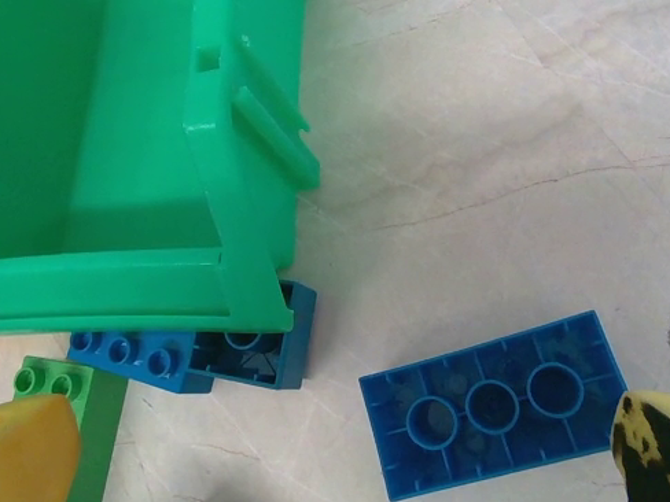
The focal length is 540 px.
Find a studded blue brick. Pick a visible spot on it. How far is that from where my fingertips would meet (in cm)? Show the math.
Where the fingertips would meet: pixel (344, 421), depth ≈ 9.3 cm
Studded blue brick: pixel (523, 401), depth ≈ 13.8 cm
Ahead = object depth - fingertip depth = 13.8 - 9.3 = 4.5 cm
Right of the fingertips ≈ 4.7 cm
Down from the fingertips ≈ 1.2 cm
Total distance = sqrt(ahead^2 + right^2 + down^2) = sqrt(4.5^2 + 4.7^2 + 1.2^2) = 6.6 cm
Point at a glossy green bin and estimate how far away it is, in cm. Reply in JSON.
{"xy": [109, 162], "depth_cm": 22.5}
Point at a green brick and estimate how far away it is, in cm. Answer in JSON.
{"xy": [96, 394], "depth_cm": 18.1}
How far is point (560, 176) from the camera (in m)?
0.171
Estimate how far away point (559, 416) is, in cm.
13.1
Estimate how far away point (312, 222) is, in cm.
19.2
